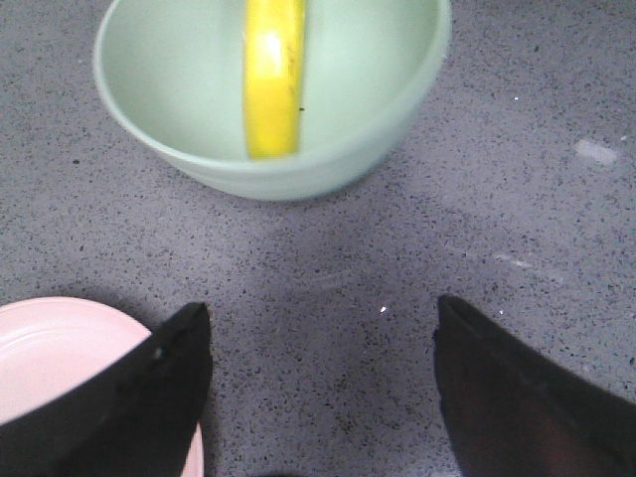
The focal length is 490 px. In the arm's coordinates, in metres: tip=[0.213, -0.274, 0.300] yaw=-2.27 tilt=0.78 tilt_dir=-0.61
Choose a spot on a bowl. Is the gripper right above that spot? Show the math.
Bowl: at (169, 55)
Where the gripper would land: (330, 403)
Error right in the picture: about -0.105 m
Error up in the picture: about 0.203 m
Picture right, in the arm's axes = (cos(yaw), sin(yaw)) = (cos(-2.27), sin(-2.27)) = (-0.644, -0.765)
Picture up, in the arm's axes = (-sin(yaw), cos(yaw)) = (0.765, -0.644)
Move = error right * picture right + error up * picture up = -0.105 * (-0.644, -0.765) + 0.203 * (0.765, -0.644) = (0.223, -0.050) m
New position = tip + move = (0.213, -0.274) + (0.223, -0.050) = (0.436, -0.324) m
Length of the move = sqrt(0.223^2 + (-0.050)^2) = 0.229 m
Lined up (within 0.02 m)? 0.229 >= 0.02, so no
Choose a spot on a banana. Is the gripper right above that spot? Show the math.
Banana: at (274, 22)
Where the gripper would land: (330, 403)
Error right in the picture: about -0.034 m
Error up in the picture: about 0.201 m
Picture right, in the arm's axes = (cos(yaw), sin(yaw)) = (cos(-2.27), sin(-2.27)) = (-0.644, -0.765)
Picture up, in the arm's axes = (-sin(yaw), cos(yaw)) = (0.765, -0.644)
Move = error right * picture right + error up * picture up = -0.034 * (-0.644, -0.765) + 0.201 * (0.765, -0.644) = (0.176, -0.103) m
New position = tip + move = (0.213, -0.274) + (0.176, -0.103) = (0.389, -0.377) m
Length of the move = sqrt(0.176^2 + (-0.103)^2) = 0.204 m
Lined up (within 0.02 m)? 0.204 >= 0.02, so no
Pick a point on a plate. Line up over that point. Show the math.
Plate: at (58, 340)
Where the gripper would land: (330, 403)
Error right in the picture: about -0.164 m
Error up in the picture: about 0.032 m
Picture right, in the arm's axes = (cos(yaw), sin(yaw)) = (cos(-2.27), sin(-2.27)) = (-0.644, -0.765)
Picture up, in the arm's axes = (-sin(yaw), cos(yaw)) = (0.765, -0.644)
Move = error right * picture right + error up * picture up = -0.164 * (-0.644, -0.765) + 0.032 * (0.765, -0.644) = (0.130, 0.105) m
New position = tip + move = (0.213, -0.274) + (0.130, 0.105) = (0.343, -0.169) m
Length of the move = sqrt(0.130^2 + 0.105^2) = 0.167 m
Lined up to begin with (within 0.02 m)? 0.167 >= 0.02, so no
